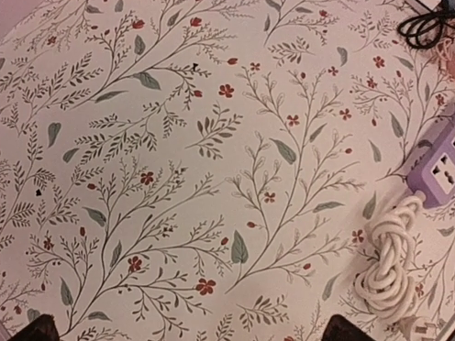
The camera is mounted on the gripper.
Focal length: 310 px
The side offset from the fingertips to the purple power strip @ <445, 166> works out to 272 millimetres right.
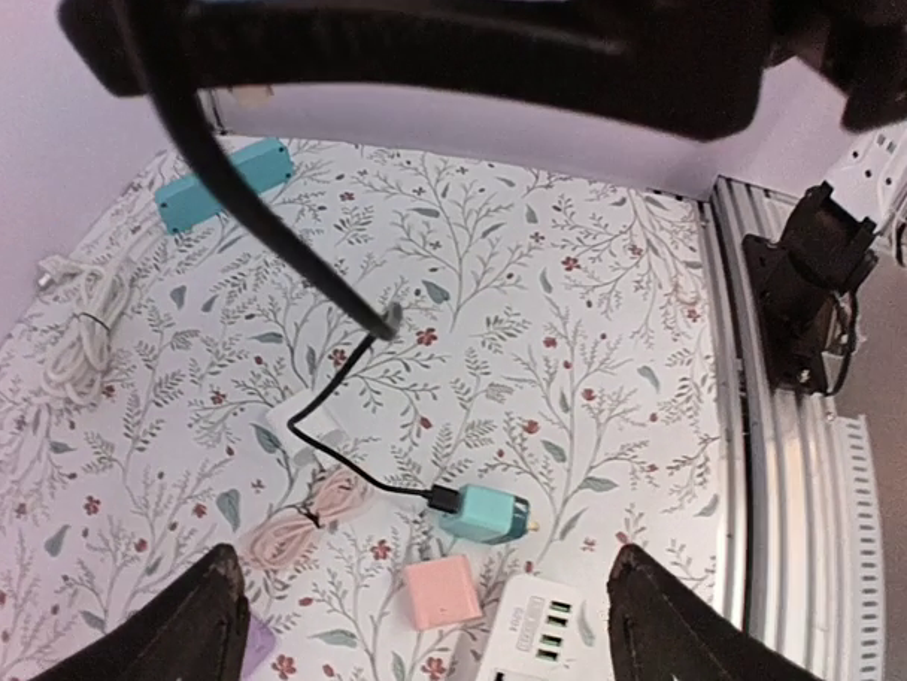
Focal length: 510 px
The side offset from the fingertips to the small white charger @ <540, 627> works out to 68 millimetres right.
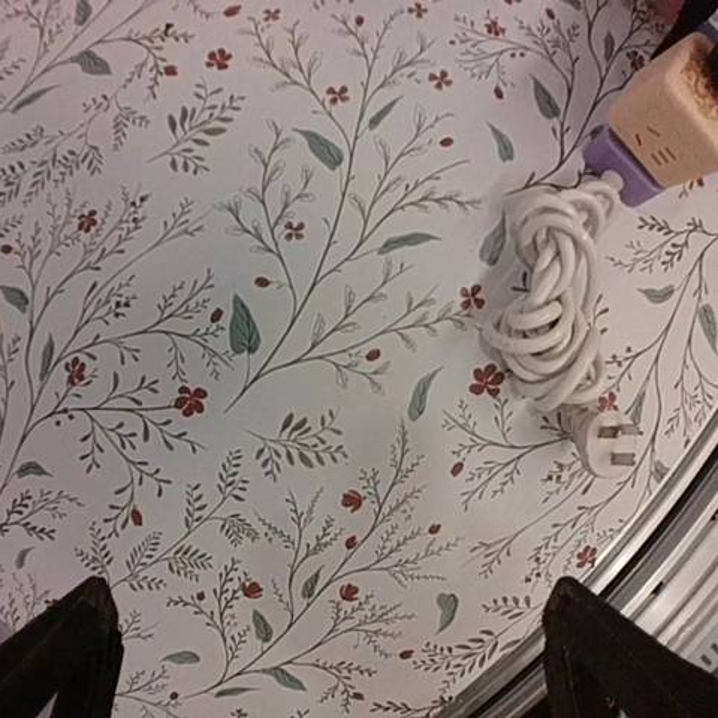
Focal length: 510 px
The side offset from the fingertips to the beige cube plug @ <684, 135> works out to 166 millimetres right.
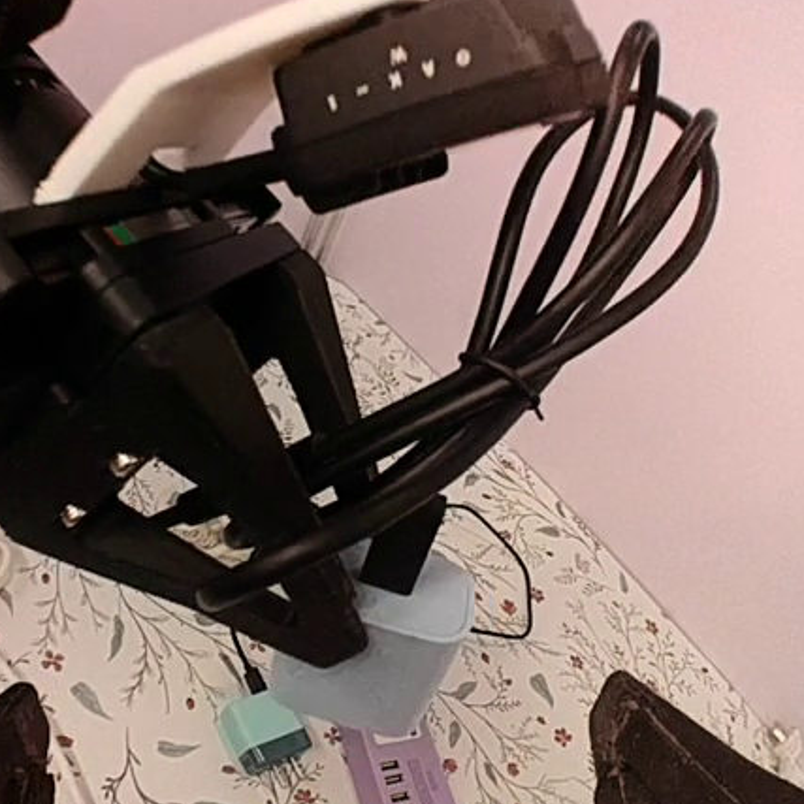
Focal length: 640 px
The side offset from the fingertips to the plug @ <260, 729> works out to 30 millimetres left.
